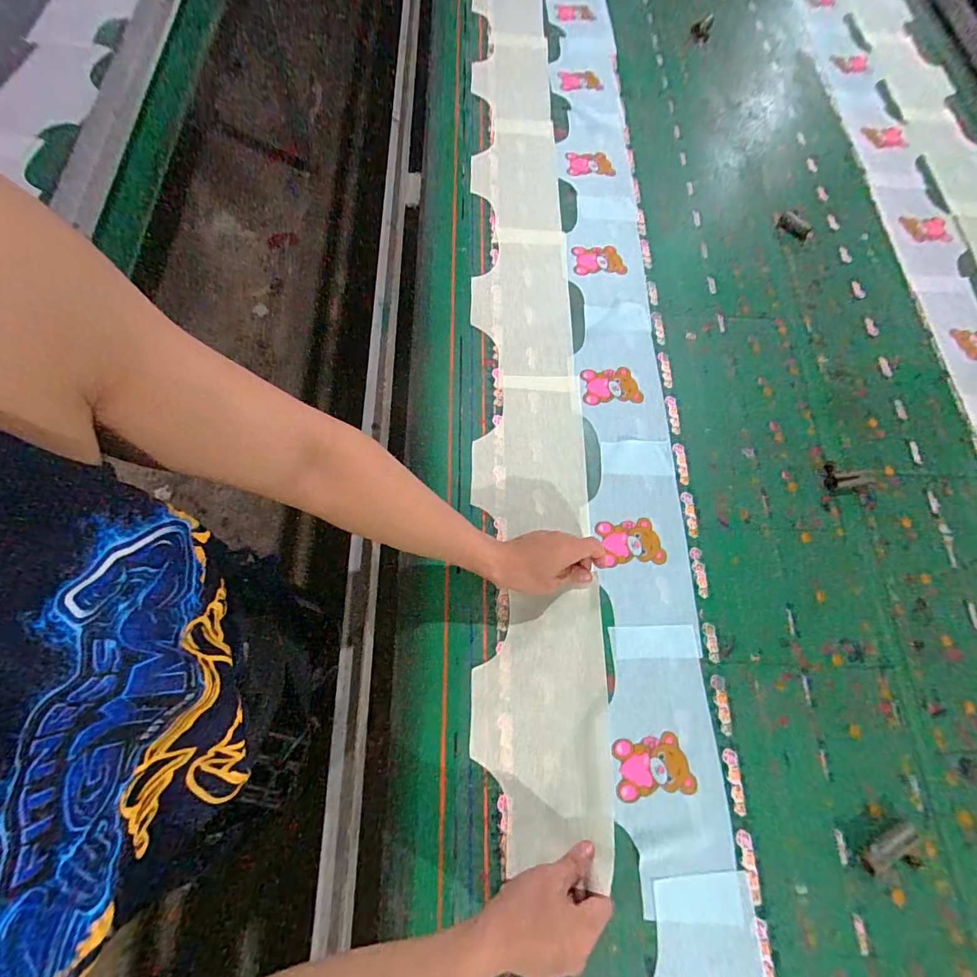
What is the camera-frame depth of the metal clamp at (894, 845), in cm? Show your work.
Edges: (859, 857), (920, 857)
Real span across the line of sight ≈ 6.4 cm
Apparent span = 920 - 859 = 61 px
Focal length ≈ 460 px
Depth = focal length × real span / apparent span = 460 × 6.4 / 61 = 48.3 cm
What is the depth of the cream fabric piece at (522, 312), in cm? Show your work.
Edges: (522, 230), (522, 377)
Real span across the line of sight ≈ 23.1 cm
Apparent span = 377 - 230 = 147 px
Depth = focal length × real span / apparent span = 460 × 23.1 / 147 = 72.3 cm
